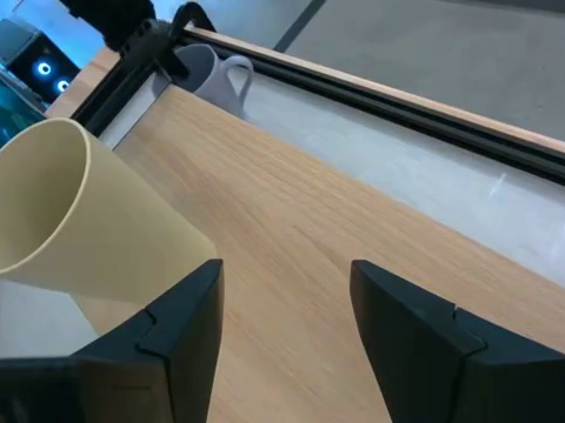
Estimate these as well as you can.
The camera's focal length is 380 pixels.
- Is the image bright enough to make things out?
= Yes, the scene is lit well enough to see the main objects clearly.
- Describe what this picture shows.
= Two black gripper fingers are open above a wood-grain surface, with a cream cup on the left, and a greyish mug and black equipment farther back.
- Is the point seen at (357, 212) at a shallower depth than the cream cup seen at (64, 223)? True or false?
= False
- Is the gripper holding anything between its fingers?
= No, it's empty.
